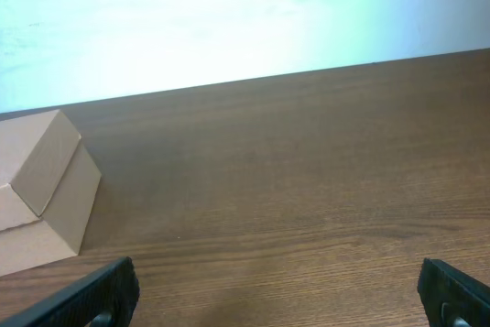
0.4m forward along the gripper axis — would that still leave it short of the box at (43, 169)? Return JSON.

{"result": false}

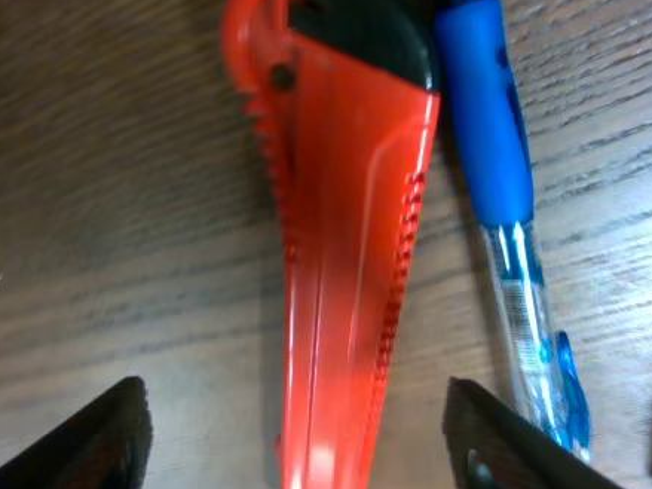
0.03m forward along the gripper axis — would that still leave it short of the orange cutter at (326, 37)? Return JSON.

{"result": false}

